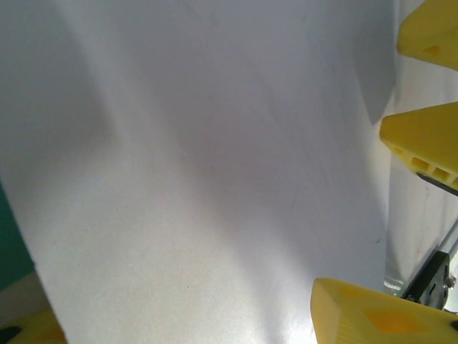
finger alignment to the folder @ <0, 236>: left by 2.2 in and up by 1.2 in
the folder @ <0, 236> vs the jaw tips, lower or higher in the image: higher
